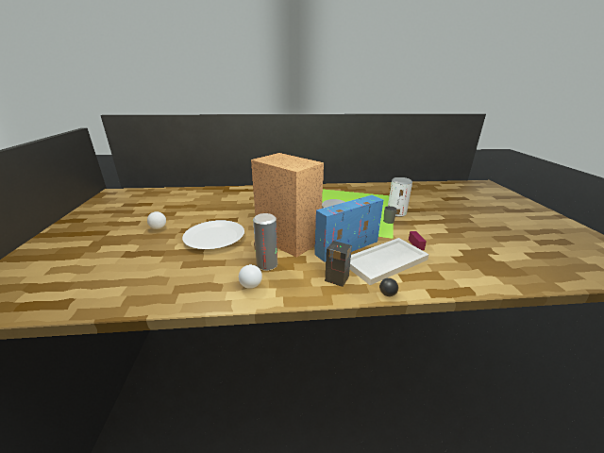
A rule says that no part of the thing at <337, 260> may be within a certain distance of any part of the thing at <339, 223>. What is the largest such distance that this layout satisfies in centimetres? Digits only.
4
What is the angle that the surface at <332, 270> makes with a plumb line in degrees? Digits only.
0
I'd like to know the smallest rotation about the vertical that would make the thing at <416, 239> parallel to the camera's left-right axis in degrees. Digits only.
84
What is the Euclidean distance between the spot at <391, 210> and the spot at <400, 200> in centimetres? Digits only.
7
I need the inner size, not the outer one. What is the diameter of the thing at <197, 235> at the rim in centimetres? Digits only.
17
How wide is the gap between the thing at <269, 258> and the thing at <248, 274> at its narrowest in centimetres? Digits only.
3
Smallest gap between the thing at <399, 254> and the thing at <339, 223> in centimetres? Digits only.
3
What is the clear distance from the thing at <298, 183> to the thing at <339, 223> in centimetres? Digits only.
3
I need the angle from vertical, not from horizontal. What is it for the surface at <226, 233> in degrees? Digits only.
90
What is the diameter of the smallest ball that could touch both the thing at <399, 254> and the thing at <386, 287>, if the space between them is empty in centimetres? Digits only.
2
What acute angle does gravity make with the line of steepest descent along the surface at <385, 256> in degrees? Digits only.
90
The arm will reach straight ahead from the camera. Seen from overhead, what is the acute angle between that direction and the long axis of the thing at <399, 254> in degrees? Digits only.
58
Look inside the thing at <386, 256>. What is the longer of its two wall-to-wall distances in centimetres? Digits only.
18
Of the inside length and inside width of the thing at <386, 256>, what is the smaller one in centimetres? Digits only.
8
